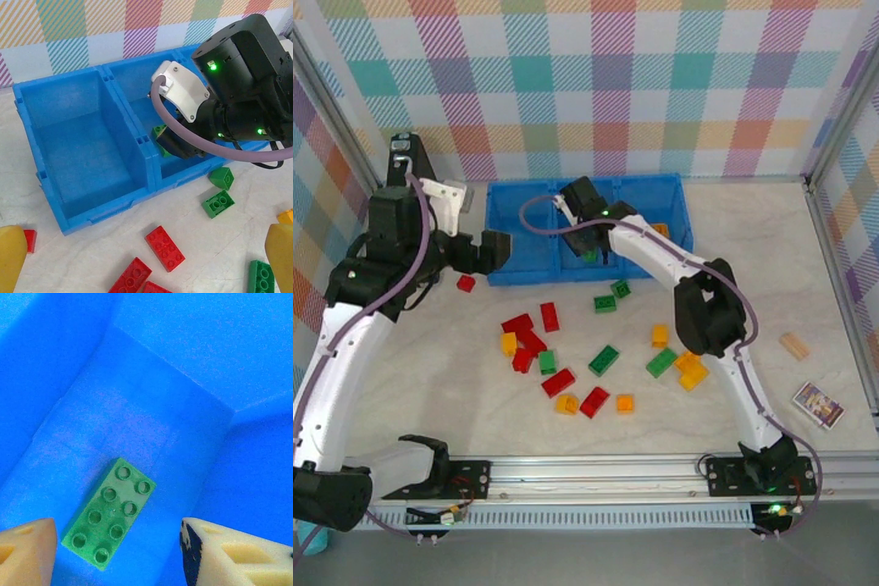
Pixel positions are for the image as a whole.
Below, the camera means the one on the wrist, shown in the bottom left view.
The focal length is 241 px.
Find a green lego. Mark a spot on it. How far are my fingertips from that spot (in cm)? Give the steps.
Where the fingertips would meet: pixel (118, 530), depth ≈ 9.3 cm
Green lego: pixel (109, 514), depth ≈ 14.9 cm
Forward = object depth - fingertip depth = 14.9 - 9.3 = 5.6 cm
Right of the fingertips ≈ -0.4 cm
Down from the fingertips ≈ 1.1 cm
Distance = √(forward² + right² + down²) = √(5.6² + (-0.4)² + 1.1²) = 5.7 cm
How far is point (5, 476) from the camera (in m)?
0.148
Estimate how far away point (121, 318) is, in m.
0.179
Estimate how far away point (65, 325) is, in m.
0.096
